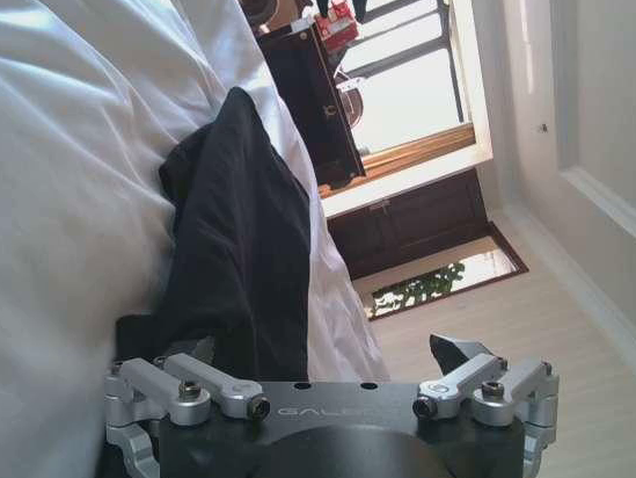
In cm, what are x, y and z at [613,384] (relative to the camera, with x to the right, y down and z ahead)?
(227.0, 111.9, 353.9)

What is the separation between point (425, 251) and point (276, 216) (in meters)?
5.18

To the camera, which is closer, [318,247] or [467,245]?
[318,247]

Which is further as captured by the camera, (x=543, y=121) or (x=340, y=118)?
(x=543, y=121)

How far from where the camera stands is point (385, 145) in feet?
17.00

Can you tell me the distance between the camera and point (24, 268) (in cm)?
17.7

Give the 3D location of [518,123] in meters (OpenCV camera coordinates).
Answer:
(2.047, -1.181, 4.690)

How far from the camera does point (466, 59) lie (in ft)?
15.29

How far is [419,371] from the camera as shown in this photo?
4179 mm

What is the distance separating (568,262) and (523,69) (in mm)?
1901

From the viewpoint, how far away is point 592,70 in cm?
340.2

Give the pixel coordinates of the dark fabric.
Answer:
[245, 248]

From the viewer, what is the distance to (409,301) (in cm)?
499.9

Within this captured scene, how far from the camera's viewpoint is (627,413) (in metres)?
3.36

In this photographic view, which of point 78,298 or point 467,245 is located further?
point 467,245

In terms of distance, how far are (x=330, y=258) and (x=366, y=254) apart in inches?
182.29

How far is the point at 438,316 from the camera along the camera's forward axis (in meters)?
4.62

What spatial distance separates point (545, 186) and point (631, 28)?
190.8cm
